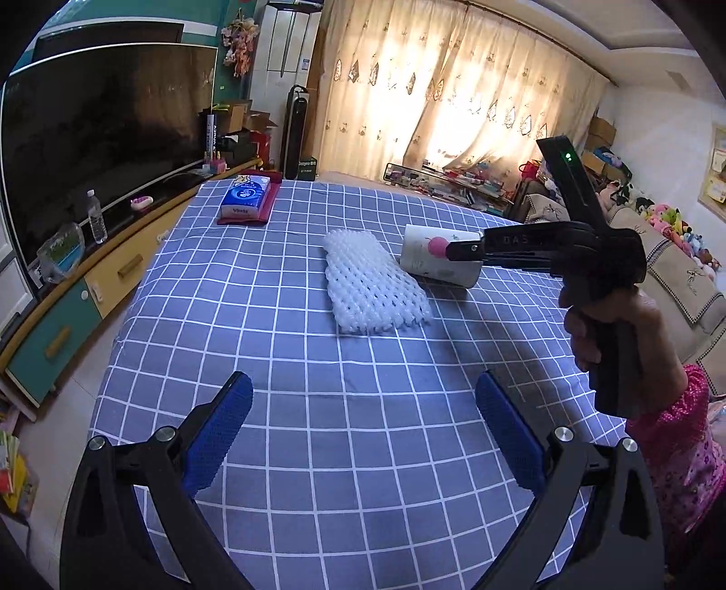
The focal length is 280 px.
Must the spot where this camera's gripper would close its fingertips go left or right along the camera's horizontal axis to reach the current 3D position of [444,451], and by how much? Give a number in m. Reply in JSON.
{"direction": "right", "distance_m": 0.058}

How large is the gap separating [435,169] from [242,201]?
267.2 centimetres

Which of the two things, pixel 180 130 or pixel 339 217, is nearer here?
pixel 339 217

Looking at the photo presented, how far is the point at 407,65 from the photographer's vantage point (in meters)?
1.952

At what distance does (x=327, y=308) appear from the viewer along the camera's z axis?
0.817 ft

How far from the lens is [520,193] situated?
222.3 cm

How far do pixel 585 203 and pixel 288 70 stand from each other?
2592mm

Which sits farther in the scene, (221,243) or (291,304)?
(221,243)

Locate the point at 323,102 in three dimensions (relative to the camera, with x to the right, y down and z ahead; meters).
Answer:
(-0.375, -1.974, 2.292)

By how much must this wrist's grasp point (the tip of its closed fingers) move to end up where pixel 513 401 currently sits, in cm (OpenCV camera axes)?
(5.3, 0.0, -5.0)

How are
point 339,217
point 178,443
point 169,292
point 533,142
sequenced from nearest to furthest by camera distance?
point 178,443
point 169,292
point 339,217
point 533,142

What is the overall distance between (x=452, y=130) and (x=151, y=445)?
9.822 feet

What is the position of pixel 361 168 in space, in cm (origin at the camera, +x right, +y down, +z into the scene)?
(0.9, -134.1, 265.9)

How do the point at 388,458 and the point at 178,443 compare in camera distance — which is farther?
the point at 388,458

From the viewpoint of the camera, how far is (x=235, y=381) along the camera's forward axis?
3.76 inches

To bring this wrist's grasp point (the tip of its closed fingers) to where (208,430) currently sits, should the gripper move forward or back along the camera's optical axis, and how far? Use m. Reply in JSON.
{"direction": "back", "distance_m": 0.060}

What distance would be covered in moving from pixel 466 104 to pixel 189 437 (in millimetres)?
3011

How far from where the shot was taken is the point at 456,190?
7.803 feet

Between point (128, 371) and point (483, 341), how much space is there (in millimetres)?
314

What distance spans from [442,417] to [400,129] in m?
2.840

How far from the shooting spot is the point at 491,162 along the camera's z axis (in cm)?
240.2

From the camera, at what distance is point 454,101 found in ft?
6.926

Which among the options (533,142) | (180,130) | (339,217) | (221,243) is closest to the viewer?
(221,243)

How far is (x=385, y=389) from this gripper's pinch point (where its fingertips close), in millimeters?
75

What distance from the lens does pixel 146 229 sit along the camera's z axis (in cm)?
109.0

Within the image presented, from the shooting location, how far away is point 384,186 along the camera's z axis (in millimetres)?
2381

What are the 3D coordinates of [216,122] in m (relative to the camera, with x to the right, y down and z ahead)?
(-0.952, -1.166, 1.395)
